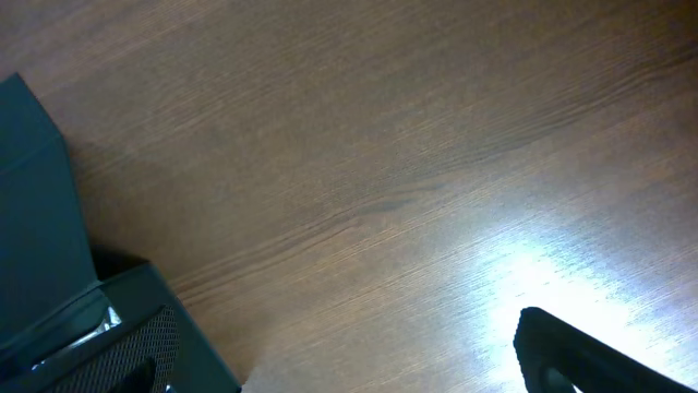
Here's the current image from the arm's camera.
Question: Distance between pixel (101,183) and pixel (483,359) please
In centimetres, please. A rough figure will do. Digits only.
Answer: 47

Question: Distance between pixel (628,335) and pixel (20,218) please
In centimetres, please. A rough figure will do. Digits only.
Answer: 67

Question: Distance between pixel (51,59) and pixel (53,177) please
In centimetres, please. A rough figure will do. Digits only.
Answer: 13

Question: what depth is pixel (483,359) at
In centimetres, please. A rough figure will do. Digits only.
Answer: 41

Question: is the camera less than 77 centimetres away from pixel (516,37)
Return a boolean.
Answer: True

